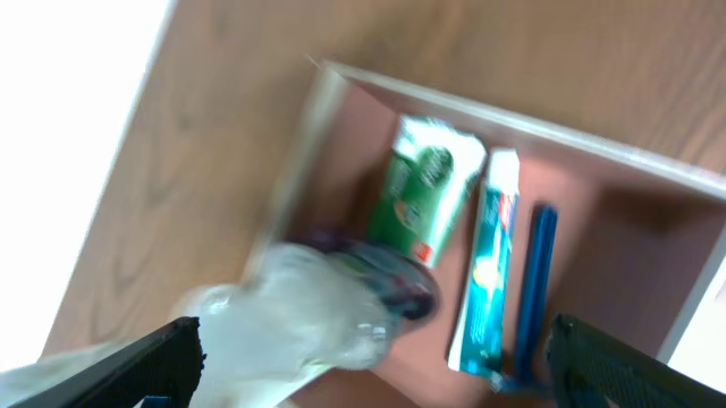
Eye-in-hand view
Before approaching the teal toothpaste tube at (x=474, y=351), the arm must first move 70 millimetres right and 114 millimetres down.
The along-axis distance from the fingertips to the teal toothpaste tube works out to 98 millimetres.
